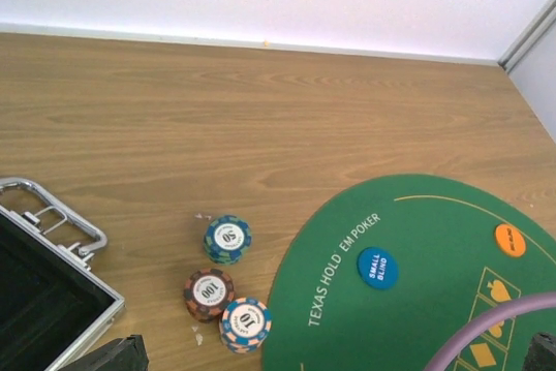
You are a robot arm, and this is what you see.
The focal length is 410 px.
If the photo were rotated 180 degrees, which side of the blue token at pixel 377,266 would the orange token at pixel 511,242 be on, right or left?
left
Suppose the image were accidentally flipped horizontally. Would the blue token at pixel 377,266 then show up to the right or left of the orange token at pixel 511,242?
right
